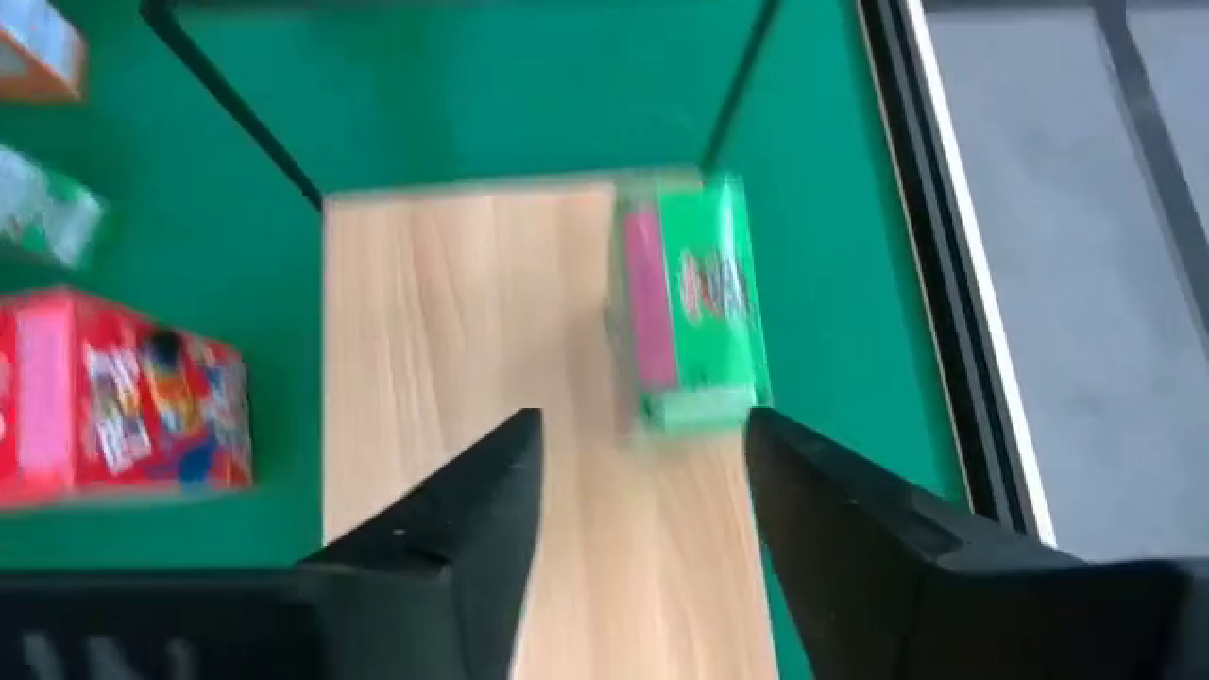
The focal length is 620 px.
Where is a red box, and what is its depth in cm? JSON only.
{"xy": [123, 393], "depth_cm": 23.7}
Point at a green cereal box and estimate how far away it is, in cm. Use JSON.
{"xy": [686, 327], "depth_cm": 17.2}
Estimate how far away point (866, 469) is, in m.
0.081
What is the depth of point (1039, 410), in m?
1.172
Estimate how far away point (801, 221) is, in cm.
36.7
